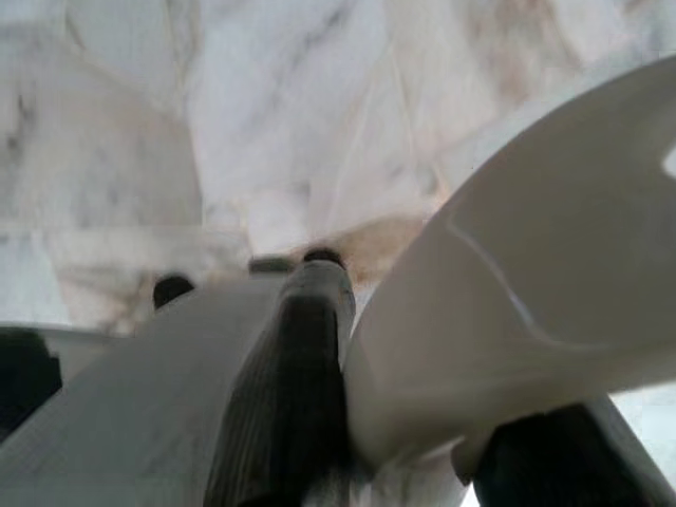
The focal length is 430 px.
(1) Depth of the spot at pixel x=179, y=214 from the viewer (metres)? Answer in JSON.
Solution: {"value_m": 0.646}
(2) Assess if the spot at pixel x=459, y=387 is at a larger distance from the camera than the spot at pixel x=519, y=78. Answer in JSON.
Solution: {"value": false}
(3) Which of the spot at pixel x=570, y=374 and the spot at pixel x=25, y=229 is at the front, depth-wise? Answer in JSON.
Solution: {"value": "spot at pixel x=570, y=374"}
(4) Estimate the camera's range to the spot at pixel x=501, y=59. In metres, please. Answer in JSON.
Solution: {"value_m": 0.600}
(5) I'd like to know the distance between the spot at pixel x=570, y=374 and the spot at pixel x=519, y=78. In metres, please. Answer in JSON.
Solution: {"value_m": 0.637}
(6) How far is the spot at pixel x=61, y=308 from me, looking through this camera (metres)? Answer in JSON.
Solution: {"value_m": 0.672}
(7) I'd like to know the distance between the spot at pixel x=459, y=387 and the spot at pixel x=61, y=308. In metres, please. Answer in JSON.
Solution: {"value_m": 0.763}
